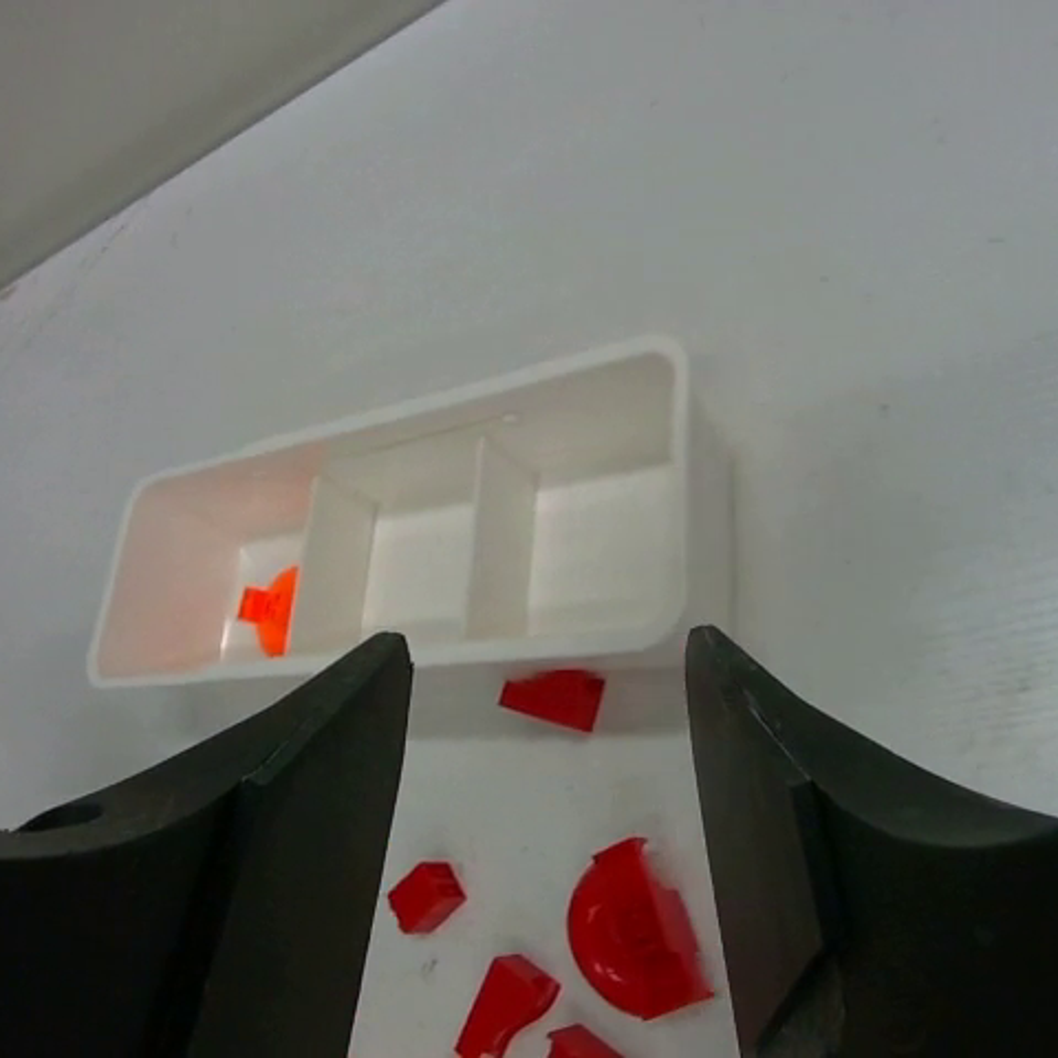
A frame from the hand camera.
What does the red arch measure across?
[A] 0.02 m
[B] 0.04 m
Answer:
[B]
